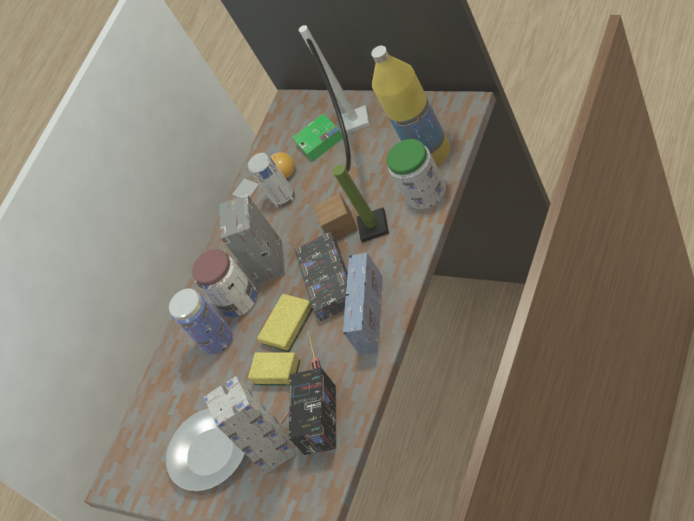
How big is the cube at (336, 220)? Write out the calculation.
Actual span ≈ 8.3 cm
Endpoints: (326, 199), (344, 235)
Apparent span = √((344 − 326)² + (235 − 199)²) = 40 px
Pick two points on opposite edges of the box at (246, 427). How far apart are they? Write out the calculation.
Actual span ≈ 8.5 cm
Endpoints: (232, 441), (266, 409)
Apparent span = √((266 − 232)² + (441 − 409)²) = 47 px
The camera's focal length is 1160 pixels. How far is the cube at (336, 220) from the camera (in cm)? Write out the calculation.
Depth = focal length × actual span ÷ apparent span = 1160 × 8.3 ÷ 40 = 240.7 cm
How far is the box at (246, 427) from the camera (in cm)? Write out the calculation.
Depth = focal length × actual span ÷ apparent span = 1160 × 8.5 ÷ 47 = 209.8 cm
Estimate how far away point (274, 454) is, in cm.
214.2
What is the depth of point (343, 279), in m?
2.314
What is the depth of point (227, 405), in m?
2.037
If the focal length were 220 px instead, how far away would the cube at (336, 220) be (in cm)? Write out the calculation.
Depth = focal length × actual span ÷ apparent span = 220 × 8.3 ÷ 40 = 45.7 cm
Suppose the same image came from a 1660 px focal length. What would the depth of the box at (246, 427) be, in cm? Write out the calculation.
Depth = focal length × actual span ÷ apparent span = 1660 × 8.5 ÷ 47 = 300.2 cm
